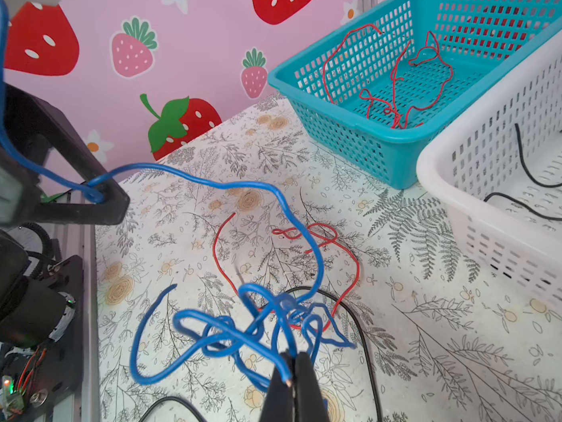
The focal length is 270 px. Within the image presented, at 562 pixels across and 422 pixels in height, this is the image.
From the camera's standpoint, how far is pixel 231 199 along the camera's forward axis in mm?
409

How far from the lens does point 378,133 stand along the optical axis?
9.45 inches

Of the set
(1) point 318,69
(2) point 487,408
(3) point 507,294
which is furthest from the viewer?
(1) point 318,69

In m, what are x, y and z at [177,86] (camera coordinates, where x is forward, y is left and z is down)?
(0.562, 0.208, -0.237)

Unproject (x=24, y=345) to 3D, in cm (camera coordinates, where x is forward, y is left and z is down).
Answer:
(31.5, 28.8, 14.2)

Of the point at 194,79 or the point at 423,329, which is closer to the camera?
the point at 423,329

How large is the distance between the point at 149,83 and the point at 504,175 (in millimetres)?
588

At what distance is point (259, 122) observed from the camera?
52.8 centimetres

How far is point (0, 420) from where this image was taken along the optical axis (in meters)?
0.274

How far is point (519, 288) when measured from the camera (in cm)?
22.1

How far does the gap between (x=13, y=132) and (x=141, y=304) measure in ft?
0.783

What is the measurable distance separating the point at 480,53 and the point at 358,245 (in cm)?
38.8

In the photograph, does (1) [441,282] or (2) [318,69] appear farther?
(2) [318,69]

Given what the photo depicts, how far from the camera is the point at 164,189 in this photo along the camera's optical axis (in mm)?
481

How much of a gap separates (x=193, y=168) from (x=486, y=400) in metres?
0.478

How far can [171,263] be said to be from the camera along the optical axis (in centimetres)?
36.4

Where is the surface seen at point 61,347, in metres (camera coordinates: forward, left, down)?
(0.318, 0.250, 0.147)

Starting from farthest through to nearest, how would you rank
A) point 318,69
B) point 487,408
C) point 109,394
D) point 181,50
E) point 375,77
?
point 181,50, point 375,77, point 318,69, point 109,394, point 487,408

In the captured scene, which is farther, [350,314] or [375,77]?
[375,77]

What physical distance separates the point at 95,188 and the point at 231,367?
0.632 ft

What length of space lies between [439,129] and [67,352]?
1.448ft

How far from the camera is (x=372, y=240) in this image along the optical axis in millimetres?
294

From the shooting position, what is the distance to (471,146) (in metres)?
0.225
